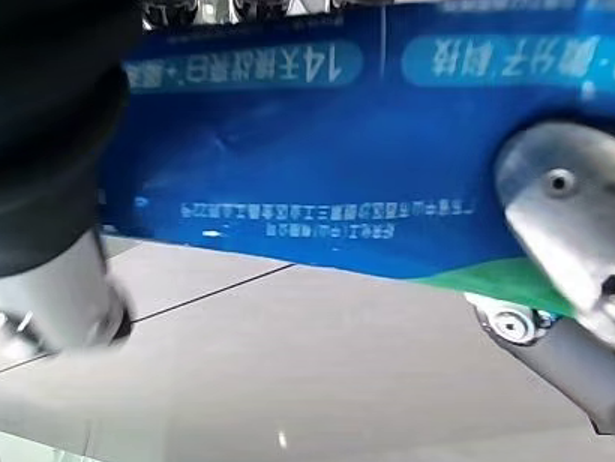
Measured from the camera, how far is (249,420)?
4.089ft

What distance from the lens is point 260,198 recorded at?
0.360ft

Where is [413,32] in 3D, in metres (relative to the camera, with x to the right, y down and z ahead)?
(0.021, -0.041, 0.103)

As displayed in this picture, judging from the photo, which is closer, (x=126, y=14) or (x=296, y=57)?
(x=126, y=14)

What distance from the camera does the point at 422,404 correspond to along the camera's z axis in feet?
3.878

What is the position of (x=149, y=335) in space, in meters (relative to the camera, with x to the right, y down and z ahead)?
(-0.311, 0.208, 0.896)

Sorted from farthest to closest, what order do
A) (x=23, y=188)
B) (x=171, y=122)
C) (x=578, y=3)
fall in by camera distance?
1. (x=171, y=122)
2. (x=578, y=3)
3. (x=23, y=188)

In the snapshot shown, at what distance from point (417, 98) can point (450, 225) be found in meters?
0.030

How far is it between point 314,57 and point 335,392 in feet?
3.576

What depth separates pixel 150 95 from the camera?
117 mm

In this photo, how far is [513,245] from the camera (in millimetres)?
115

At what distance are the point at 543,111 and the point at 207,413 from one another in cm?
124.5

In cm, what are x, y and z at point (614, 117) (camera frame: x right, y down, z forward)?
(5.5, -2.1, 9.9)

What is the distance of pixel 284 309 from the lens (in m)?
0.854

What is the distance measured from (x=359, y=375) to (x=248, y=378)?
240 millimetres

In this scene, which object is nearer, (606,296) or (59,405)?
(606,296)

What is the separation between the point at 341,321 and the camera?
889 millimetres

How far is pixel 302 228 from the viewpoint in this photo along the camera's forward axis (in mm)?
111

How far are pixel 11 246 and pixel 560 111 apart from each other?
0.338ft

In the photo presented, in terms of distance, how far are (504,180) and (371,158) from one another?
0.088ft

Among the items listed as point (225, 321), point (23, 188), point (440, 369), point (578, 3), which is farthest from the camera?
point (440, 369)

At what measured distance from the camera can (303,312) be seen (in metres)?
0.866

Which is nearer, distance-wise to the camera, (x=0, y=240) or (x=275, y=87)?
(x=0, y=240)
